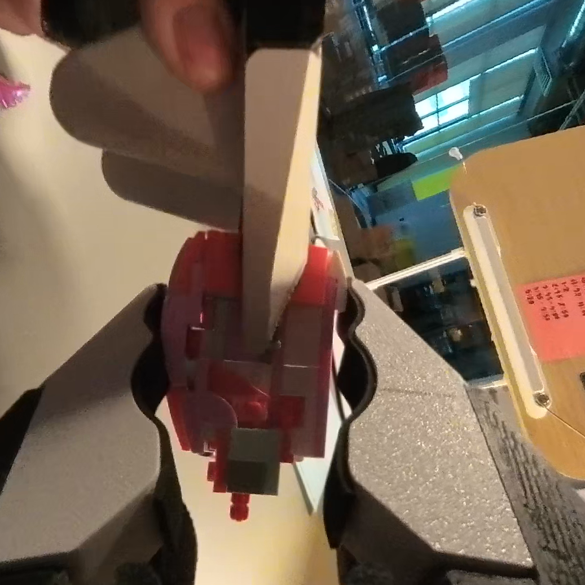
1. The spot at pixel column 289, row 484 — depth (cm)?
~27.5 cm
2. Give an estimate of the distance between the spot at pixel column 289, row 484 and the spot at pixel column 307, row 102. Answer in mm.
~238 mm
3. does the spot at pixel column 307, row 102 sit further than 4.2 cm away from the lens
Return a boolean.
true
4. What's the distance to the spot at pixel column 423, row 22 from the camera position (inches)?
~167.7 in
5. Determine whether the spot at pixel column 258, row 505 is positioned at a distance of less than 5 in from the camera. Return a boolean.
false
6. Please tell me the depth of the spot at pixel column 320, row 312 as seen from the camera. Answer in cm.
~11.8 cm
